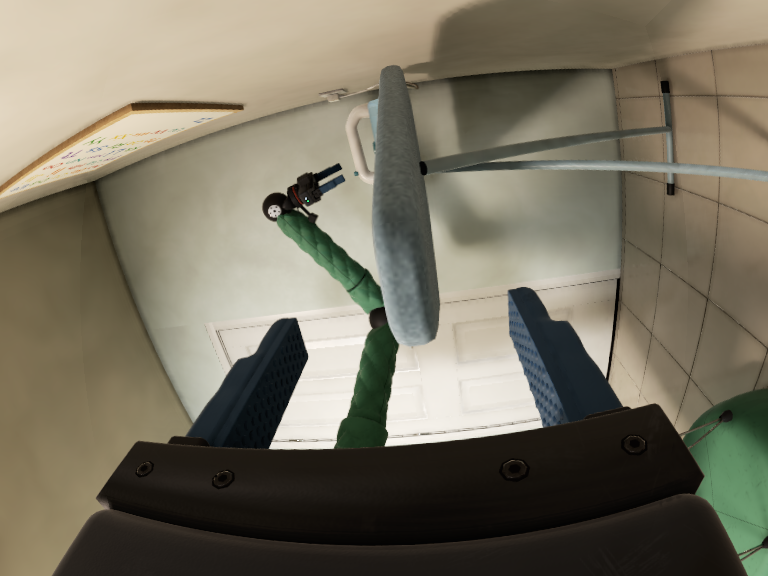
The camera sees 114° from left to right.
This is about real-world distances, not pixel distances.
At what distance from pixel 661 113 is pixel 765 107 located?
0.495 meters

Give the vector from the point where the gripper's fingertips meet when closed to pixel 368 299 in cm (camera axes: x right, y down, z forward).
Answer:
(-5.6, 2.1, 105.5)

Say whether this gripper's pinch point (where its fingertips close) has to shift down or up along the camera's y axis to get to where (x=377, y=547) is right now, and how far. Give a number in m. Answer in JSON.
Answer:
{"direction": "down", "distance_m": 0.021}

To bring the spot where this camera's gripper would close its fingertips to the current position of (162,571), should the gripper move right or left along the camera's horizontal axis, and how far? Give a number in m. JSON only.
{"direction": "left", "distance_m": 0.041}

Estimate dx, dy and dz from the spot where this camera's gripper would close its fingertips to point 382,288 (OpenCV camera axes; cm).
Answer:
(-0.8, -1.5, 7.5)

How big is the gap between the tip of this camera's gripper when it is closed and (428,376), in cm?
178.1

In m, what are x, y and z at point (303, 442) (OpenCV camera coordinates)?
(-0.475, 0.912, 2.128)

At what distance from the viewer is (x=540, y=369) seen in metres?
0.100

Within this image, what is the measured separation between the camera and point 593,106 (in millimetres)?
1279

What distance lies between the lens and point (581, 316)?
1670mm

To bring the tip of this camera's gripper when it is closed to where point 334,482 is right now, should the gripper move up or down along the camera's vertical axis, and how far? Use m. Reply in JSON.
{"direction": "down", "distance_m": 0.017}

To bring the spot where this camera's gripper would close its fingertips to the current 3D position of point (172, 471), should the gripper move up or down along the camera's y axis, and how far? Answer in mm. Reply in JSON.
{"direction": "down", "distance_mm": 21}

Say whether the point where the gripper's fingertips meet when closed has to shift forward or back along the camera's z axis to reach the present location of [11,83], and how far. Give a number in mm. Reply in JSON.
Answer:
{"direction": "forward", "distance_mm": 74}

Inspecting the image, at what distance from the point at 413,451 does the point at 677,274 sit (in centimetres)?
143.1

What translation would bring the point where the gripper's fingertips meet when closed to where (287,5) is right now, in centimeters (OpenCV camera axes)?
(-11.7, -33.5, 19.6)

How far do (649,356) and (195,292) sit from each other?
210.4cm

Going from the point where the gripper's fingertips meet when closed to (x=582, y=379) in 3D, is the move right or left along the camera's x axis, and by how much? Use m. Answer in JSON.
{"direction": "right", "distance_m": 0.042}

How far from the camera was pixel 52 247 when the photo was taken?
1292 millimetres

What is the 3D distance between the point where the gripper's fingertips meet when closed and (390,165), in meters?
0.139

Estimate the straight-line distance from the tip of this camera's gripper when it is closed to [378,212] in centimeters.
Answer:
9.0
